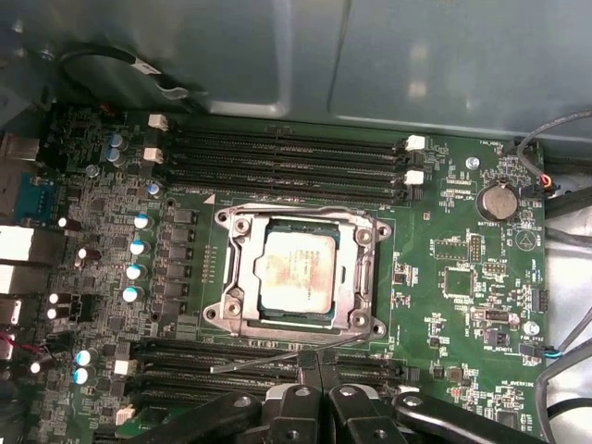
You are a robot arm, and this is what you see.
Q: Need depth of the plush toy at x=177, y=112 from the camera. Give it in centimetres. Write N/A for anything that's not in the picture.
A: N/A
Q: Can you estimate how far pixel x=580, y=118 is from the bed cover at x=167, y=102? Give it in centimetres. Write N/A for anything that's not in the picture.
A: N/A
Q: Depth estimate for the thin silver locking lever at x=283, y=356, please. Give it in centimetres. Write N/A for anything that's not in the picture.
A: 20.1
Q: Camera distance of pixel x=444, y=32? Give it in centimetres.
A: 14.0
